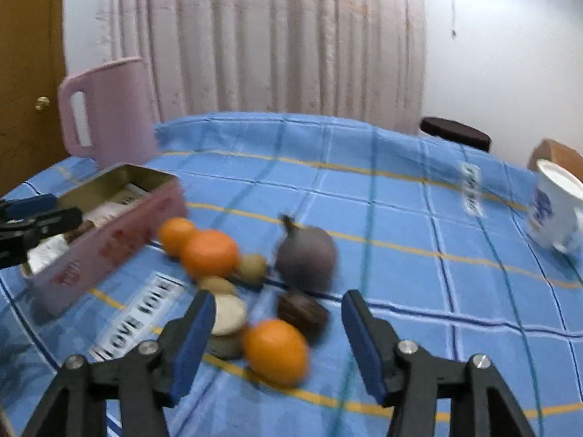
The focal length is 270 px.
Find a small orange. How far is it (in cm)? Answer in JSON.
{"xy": [174, 232], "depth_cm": 22.4}
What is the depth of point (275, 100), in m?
1.293
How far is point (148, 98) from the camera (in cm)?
43.5
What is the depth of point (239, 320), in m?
0.148
